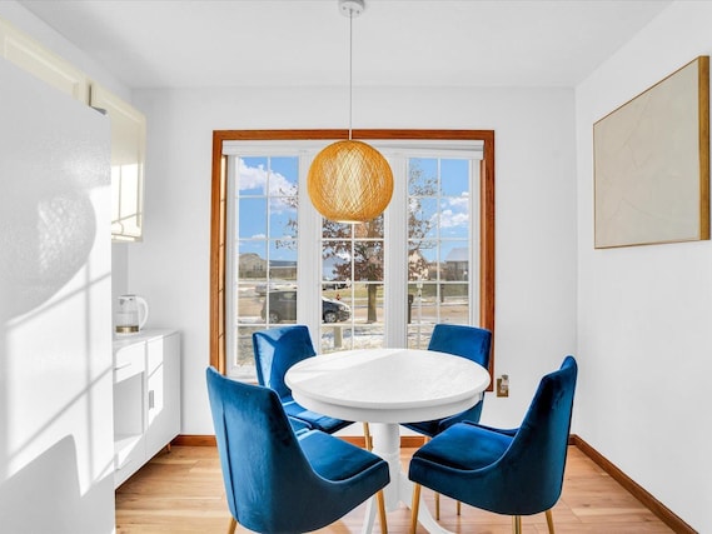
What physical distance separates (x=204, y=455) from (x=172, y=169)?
1840 millimetres

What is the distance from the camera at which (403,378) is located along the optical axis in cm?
181

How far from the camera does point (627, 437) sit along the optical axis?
2.32 metres

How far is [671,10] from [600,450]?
2348 millimetres

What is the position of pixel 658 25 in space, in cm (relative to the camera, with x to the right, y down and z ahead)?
(144, -115, 208)

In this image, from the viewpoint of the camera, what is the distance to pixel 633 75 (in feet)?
7.47

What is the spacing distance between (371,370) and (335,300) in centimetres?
114

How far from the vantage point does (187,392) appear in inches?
117

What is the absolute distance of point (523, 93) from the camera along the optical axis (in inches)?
113

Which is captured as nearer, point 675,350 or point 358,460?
point 358,460

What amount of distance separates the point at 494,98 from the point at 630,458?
2.26 metres

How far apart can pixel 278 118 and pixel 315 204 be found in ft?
3.88

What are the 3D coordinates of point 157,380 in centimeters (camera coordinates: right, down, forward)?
(-116, 66, 264)

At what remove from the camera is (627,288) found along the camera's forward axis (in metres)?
2.33

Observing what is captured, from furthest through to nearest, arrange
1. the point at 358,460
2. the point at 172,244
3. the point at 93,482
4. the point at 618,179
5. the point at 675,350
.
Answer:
the point at 172,244 → the point at 618,179 → the point at 675,350 → the point at 358,460 → the point at 93,482

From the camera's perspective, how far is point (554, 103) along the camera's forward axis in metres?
2.88

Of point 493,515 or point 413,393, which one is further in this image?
point 493,515

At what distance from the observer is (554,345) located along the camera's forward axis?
2.88 m

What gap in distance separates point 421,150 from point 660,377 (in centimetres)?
184

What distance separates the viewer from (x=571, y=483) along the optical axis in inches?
94.0

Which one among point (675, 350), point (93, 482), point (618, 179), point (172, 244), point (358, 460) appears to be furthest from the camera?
point (172, 244)

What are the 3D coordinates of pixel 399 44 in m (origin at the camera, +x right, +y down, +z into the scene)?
(0.23, -1.19, 2.37)
